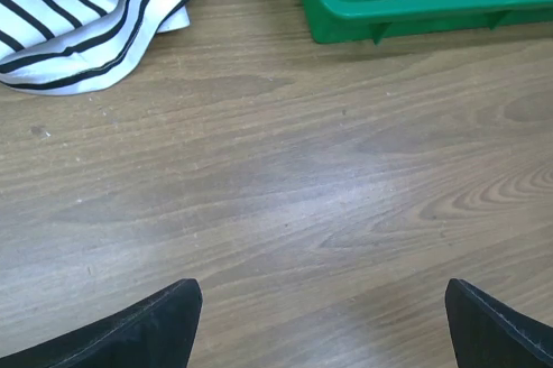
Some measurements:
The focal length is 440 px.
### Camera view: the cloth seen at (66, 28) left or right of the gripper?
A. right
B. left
B

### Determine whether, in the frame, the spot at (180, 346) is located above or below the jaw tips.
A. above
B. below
B

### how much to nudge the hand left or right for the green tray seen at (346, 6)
1.0 centimeters right

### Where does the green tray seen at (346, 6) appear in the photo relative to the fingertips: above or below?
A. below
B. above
B

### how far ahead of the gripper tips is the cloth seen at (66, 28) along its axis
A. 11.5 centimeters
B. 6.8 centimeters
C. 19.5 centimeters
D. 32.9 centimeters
C

